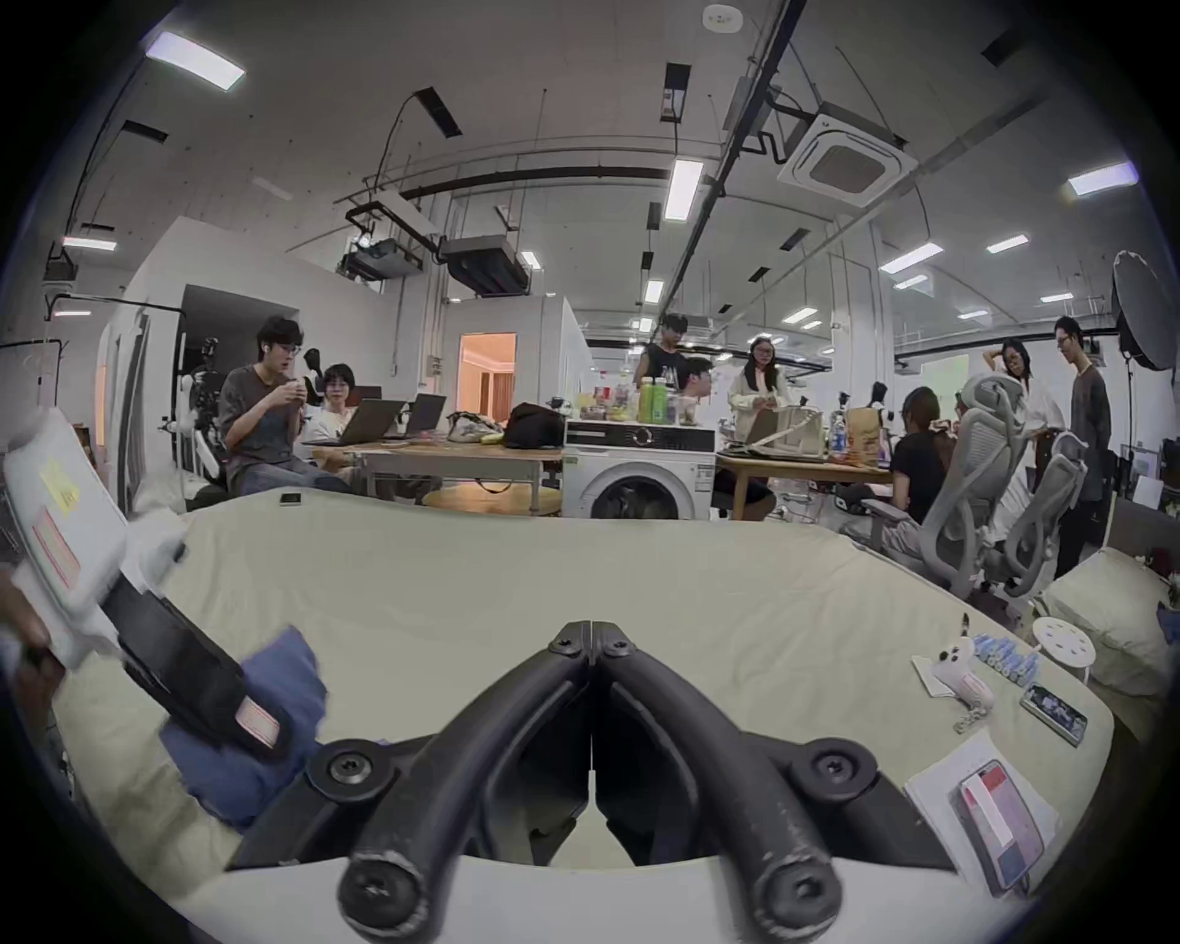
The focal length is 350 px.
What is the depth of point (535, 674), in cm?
7.9
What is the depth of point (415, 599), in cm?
47.5
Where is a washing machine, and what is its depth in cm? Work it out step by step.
Location: (620, 470)
Opposite edges: (563, 468), (712, 474)
Span in the image = sqrt((712 - 563)**2 + (474 - 468)**2) = 149 px
True span ~ 57.6 cm
Distance = focal length * true span / span in the image = 350 * 57.6 / 149 = 135.3 cm
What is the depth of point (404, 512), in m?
0.94
